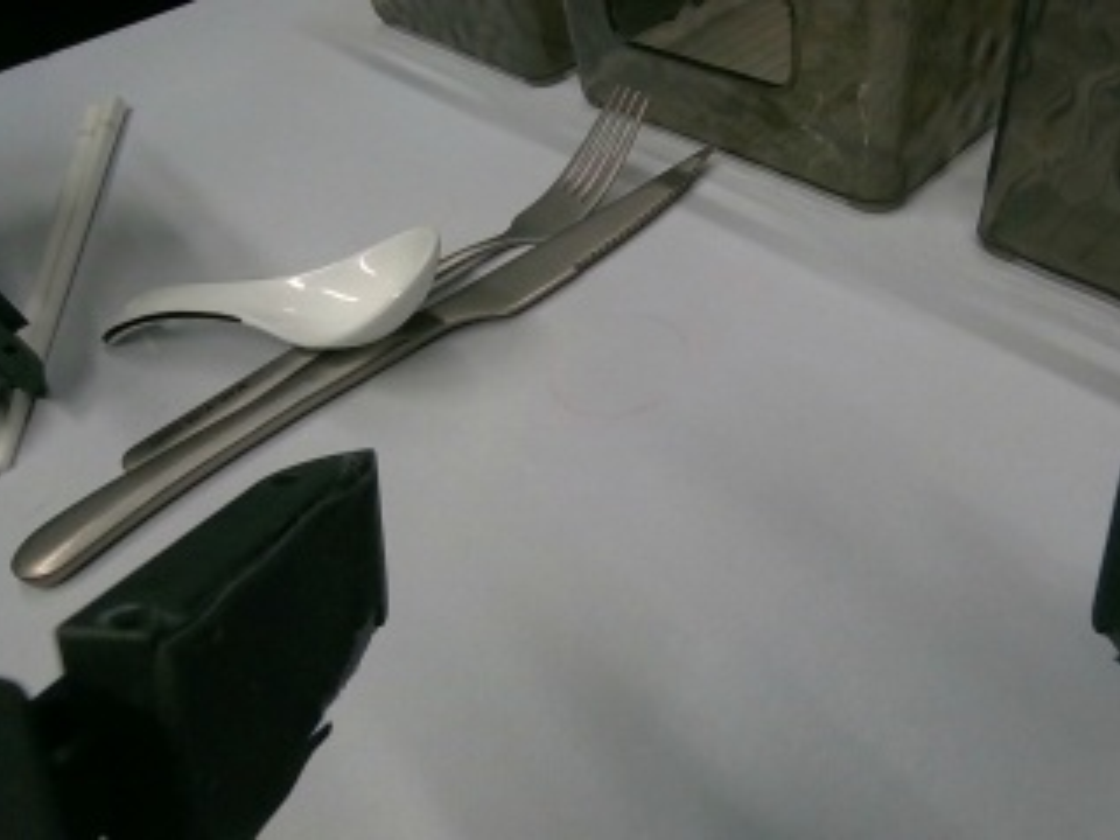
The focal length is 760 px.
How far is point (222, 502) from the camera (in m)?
0.197
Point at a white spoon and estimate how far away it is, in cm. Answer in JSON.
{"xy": [337, 306], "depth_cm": 21.2}
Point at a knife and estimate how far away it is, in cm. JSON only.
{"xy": [82, 533], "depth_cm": 19.1}
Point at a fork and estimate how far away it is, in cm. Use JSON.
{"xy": [575, 190], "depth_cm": 26.4}
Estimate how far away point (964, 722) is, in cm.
13.6
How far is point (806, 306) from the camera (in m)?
0.213
